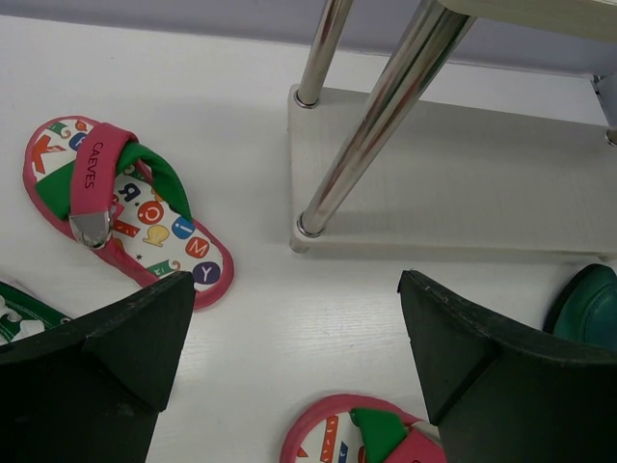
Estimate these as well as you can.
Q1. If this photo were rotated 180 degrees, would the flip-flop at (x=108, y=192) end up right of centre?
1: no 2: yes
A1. 2

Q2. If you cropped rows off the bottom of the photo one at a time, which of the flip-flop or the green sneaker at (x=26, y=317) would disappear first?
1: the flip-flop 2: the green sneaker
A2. 2

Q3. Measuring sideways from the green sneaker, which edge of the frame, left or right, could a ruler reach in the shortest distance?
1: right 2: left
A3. 2

